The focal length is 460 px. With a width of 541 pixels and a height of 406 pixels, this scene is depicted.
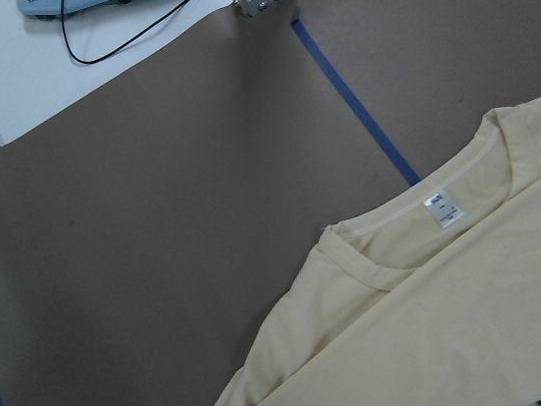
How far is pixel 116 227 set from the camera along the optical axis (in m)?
0.449

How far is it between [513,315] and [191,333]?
257 mm

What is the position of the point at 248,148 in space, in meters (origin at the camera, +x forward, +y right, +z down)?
(0.444, -0.021, -0.053)

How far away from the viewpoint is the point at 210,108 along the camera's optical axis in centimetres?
46.7

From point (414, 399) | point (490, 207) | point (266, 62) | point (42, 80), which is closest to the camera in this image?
point (414, 399)

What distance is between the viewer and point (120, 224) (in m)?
0.449

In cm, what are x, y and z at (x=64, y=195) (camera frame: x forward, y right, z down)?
(47.4, -21.5, -0.8)

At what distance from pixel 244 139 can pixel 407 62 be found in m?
0.170

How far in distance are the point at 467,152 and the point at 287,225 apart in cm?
16.6

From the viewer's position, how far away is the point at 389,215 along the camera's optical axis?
1.287 ft

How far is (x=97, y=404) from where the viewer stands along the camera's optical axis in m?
0.400

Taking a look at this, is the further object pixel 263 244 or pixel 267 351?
pixel 263 244

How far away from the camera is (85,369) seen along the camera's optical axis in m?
0.412

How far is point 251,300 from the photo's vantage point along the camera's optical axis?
399 mm

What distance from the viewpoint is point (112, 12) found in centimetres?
56.9

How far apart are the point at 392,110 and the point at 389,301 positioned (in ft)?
0.565

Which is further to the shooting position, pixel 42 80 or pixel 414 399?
pixel 42 80

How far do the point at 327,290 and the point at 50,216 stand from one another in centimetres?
29.3

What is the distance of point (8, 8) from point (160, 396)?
0.567 metres

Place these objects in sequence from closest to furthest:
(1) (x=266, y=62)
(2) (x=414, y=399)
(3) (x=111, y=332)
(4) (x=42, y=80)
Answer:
(2) (x=414, y=399) < (3) (x=111, y=332) < (1) (x=266, y=62) < (4) (x=42, y=80)

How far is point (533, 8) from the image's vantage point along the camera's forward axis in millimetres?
424

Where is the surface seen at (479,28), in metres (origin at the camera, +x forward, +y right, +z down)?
(0.429, 0.194, -0.162)

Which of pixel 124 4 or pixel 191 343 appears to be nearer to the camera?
pixel 191 343
